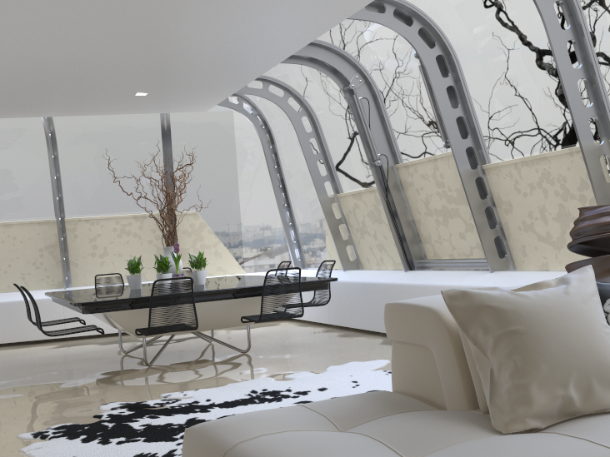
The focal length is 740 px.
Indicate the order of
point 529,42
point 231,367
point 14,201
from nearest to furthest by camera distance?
1. point 529,42
2. point 231,367
3. point 14,201

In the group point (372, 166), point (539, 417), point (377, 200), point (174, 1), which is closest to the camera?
point (539, 417)

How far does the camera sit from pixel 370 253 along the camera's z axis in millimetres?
9395

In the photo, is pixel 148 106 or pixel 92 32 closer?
pixel 92 32

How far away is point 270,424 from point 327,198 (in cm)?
711

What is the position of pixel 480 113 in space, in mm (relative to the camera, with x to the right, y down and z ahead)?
(1607, -1054, 6703)

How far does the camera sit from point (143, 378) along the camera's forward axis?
6.82 meters

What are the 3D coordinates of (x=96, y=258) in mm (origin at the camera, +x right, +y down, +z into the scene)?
(-3031, 438, 10931)

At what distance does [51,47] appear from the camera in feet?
20.5

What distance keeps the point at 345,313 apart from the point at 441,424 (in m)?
6.72

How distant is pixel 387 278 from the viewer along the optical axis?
8.30 meters

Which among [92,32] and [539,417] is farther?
[92,32]

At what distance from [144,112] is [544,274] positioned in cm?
546

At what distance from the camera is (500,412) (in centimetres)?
238

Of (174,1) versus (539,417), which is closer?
(539,417)

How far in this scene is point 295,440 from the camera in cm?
238

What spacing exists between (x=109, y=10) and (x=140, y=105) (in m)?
3.52

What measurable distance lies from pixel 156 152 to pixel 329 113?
293 centimetres

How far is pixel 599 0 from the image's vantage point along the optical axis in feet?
16.9

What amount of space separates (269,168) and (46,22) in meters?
5.50

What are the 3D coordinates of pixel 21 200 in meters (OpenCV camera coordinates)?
(-3.98, -0.40, 10.61)

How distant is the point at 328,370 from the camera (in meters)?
6.41

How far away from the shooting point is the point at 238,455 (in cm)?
237
